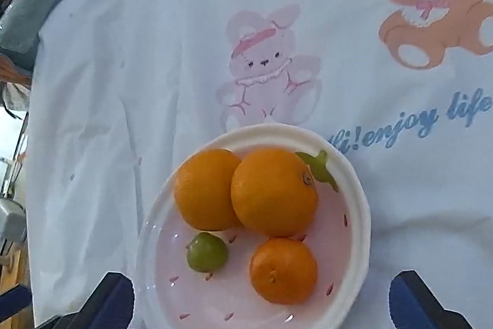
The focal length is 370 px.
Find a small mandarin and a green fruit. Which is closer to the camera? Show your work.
Small mandarin: at (283, 270), depth ≈ 22.7 cm
Green fruit: at (208, 251), depth ≈ 27.7 cm
Compare the depths: 22.7 < 27.7
Answer: small mandarin
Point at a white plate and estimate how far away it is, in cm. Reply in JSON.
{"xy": [336, 318], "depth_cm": 20.5}
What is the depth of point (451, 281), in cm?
18.7
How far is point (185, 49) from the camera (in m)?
0.41
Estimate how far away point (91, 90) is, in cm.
47.0
